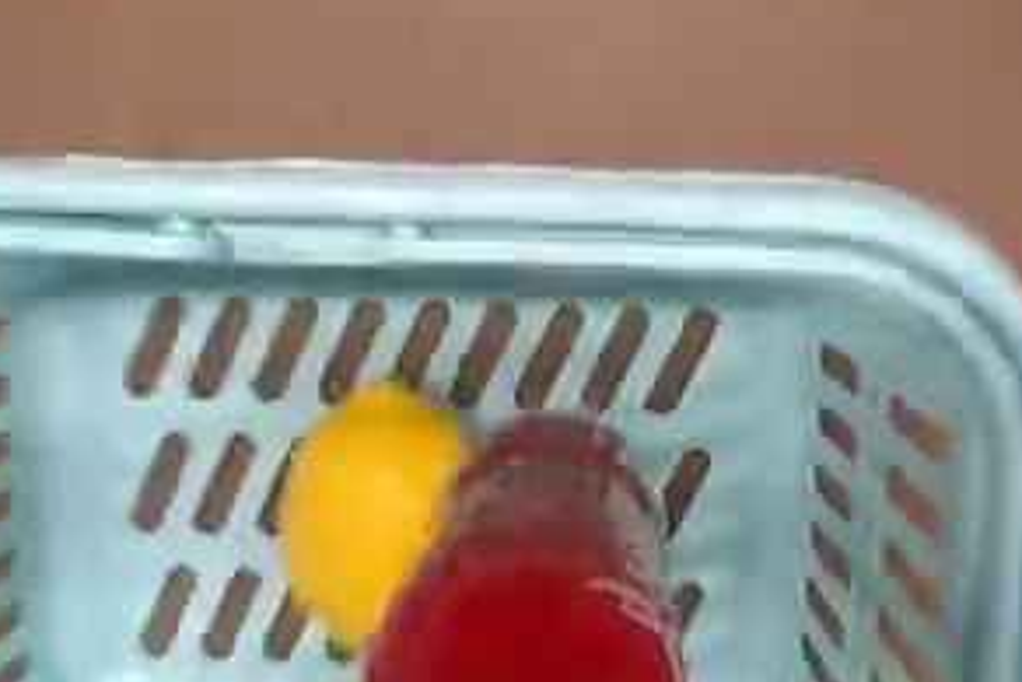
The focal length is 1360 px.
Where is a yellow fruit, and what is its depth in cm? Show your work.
Position in the image: (369, 505)
Edge pixels: (297, 602), (424, 400)
Apparent span = sqrt((424 - 297)^2 + (602 - 400)^2) = 239 px
Real span: about 7.5 cm
Depth = focal length * real span / apparent span = 1360 * 7.5 / 239 = 42.7 cm
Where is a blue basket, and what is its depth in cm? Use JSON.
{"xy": [253, 204], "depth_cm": 26.3}
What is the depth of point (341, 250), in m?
0.272
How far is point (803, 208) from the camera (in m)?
0.260
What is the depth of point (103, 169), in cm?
26.5
